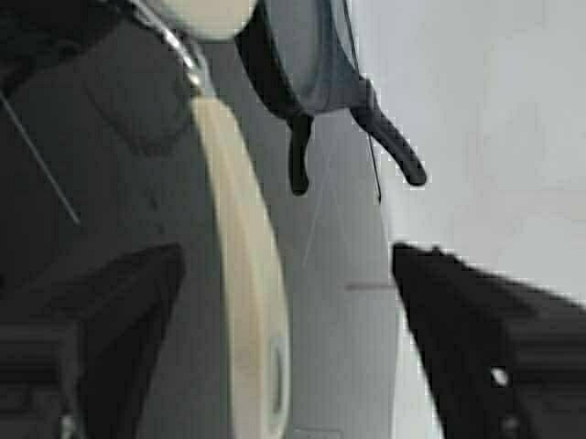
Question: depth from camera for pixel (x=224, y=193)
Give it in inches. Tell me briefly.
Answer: Close to 6.7 in.

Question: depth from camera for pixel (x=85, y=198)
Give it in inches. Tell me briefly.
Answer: Close to 7.7 in.

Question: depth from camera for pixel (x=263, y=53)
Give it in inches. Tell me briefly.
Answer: Close to 14.5 in.

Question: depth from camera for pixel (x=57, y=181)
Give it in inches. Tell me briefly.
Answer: Close to 7.2 in.

